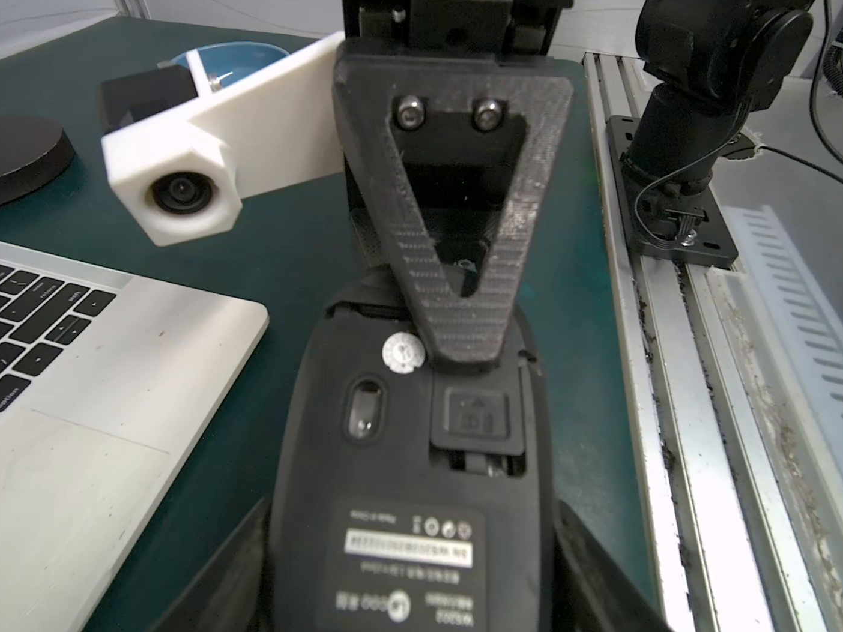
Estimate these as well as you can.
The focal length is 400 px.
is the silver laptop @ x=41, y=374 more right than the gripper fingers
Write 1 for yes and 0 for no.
0
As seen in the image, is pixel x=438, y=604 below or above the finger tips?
below
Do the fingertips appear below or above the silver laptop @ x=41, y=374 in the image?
below
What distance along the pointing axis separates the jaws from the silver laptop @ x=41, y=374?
approximately 9.8 cm
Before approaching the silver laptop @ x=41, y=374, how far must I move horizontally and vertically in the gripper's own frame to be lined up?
left 18.3 cm / down 3.4 cm
